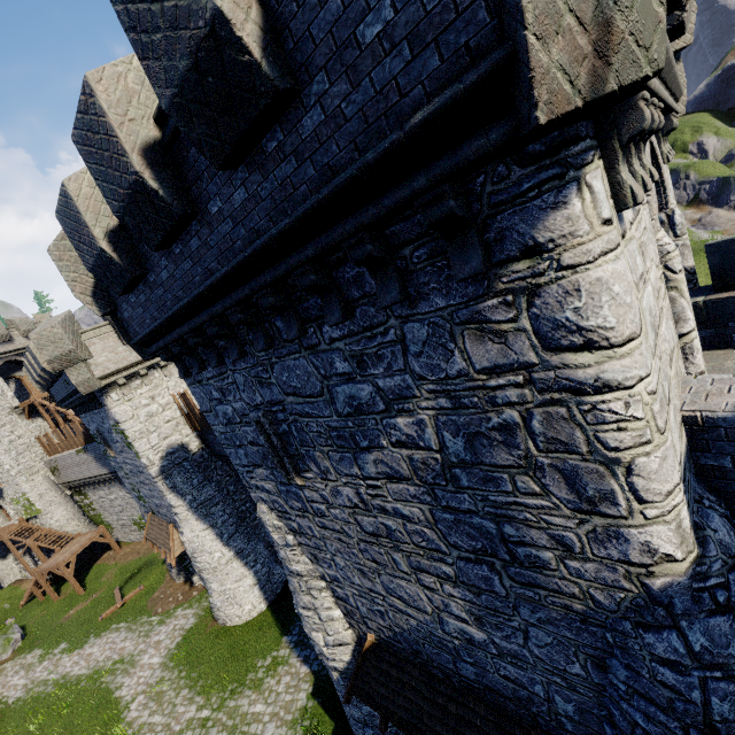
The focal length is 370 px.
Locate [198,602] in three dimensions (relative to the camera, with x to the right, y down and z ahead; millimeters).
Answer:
(-10364, 14369, 22484)

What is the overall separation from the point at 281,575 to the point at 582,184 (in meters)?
23.2

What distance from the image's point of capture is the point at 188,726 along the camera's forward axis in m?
15.2

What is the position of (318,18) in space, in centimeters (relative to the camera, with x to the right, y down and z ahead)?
(-39, -280, 295)

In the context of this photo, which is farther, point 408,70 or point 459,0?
point 408,70

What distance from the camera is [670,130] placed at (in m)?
7.09

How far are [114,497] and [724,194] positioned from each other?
67.6m

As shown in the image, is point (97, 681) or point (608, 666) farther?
point (97, 681)

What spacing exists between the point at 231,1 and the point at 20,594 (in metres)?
49.7

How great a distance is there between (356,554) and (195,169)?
7.64m

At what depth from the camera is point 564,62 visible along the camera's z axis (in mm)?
2227

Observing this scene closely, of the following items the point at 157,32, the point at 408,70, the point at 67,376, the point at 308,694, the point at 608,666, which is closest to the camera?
the point at 408,70

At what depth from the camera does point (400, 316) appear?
4.41 metres

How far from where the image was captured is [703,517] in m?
4.07

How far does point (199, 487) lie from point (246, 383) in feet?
46.7

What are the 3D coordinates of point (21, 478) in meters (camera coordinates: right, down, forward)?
(-30.41, 9.73, 32.28)

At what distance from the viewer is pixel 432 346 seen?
170 inches

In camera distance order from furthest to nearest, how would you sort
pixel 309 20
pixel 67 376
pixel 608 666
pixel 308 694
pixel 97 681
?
pixel 97 681 > pixel 67 376 > pixel 308 694 > pixel 608 666 > pixel 309 20

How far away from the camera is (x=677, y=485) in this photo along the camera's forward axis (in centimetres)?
369

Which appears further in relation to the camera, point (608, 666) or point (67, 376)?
point (67, 376)

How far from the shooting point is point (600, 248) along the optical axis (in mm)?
3078

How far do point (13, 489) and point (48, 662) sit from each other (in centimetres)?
1650

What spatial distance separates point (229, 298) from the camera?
227 inches
